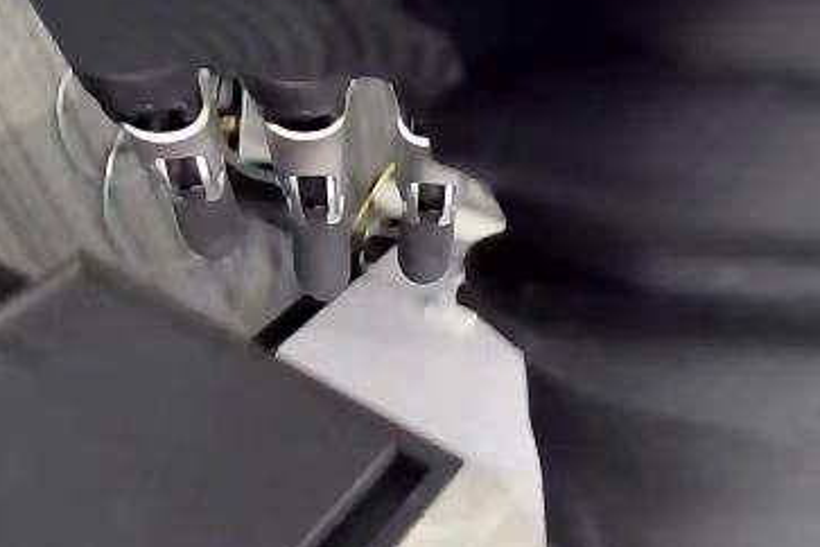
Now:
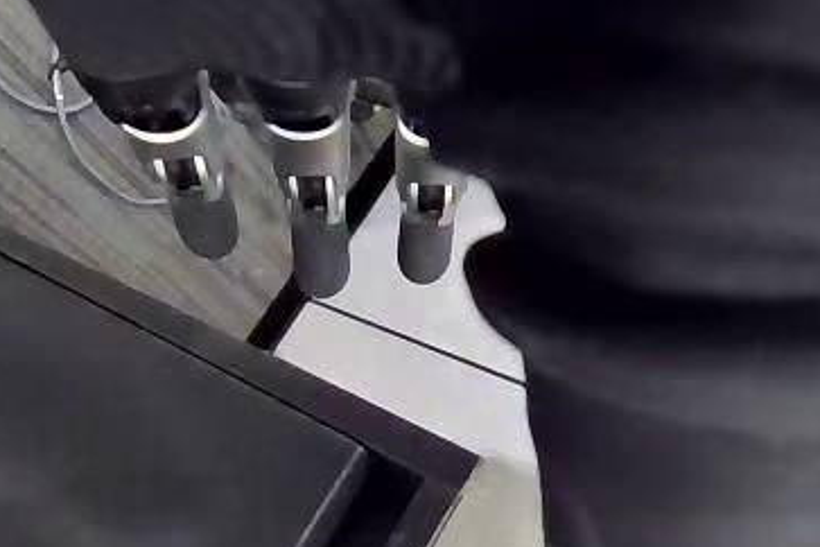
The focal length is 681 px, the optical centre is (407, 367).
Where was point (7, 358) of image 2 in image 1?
[114, 348]
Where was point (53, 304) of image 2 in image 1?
[154, 319]
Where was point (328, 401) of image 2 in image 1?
[368, 411]
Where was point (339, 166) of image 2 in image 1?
on the gripper
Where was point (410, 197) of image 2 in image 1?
on the gripper
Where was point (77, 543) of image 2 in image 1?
[183, 469]
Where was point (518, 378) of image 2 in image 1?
hidden
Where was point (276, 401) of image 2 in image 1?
[333, 406]
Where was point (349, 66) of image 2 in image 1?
on the gripper
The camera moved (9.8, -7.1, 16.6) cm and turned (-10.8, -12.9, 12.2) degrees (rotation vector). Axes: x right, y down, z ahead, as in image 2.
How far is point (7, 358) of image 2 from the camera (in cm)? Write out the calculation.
Same point in image 1: (114, 348)
Lens distortion: small
Without the rotation = (114, 348) rotated by (10.8, 12.9, -12.2) degrees = (268, 268)
Disparity in x = 268 - 7 = 261 px
Pixels from centre = 268 - 407 = -139 px
Depth = (focal length * move right - pixels from centre * move ahead) / disparity = (681 * 9.8 - (-139) * 16.6) / 261 = (6673.8 - (-2307.4)) / 261 = 8981.2 / 261 = 34.4 cm
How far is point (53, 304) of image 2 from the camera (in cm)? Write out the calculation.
Same point in image 1: (154, 319)
Lens distortion: small
Without the rotation = (154, 319) rotated by (10.8, 12.9, -12.2) degrees = (295, 231)
Disparity in x = 295 - 53 = 242 px
Pixels from centre = 295 - 407 = -112 px
Depth = (focal length * move right - pixels from centre * move ahead) / disparity = (681 * 9.8 - (-112) * 16.6) / 242 = (6673.8 - (-1859.2)) / 242 = 8533 / 242 = 35.3 cm
